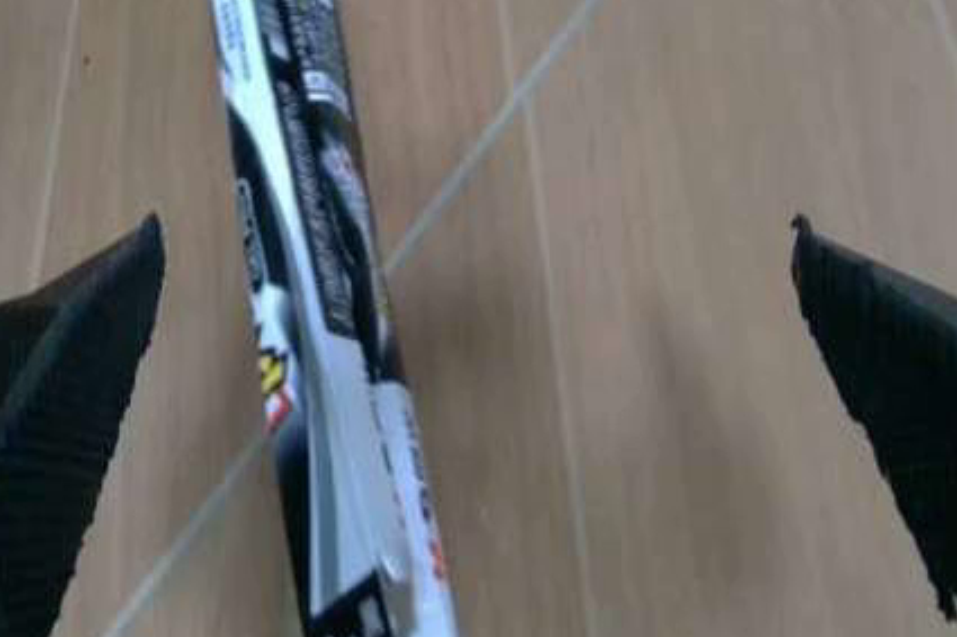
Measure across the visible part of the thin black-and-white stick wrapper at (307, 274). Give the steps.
Physical size ≈ 3.2 cm
Edge pixels: (248, 285), (376, 263)
Apparent size = √((376 − 248)² + (285 − 263)²) = 130 px
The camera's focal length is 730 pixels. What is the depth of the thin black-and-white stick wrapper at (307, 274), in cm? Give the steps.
Distance from the camera = focal length × physical size ÷ apparent size = 730 × 3.2 ÷ 130 = 18.0 cm
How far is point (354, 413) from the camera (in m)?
0.159
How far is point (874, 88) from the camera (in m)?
0.230
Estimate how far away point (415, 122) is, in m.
0.228
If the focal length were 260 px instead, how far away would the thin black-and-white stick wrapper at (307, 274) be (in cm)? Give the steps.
Distance from the camera = focal length × physical size ÷ apparent size = 260 × 3.2 ÷ 130 = 6.4 cm
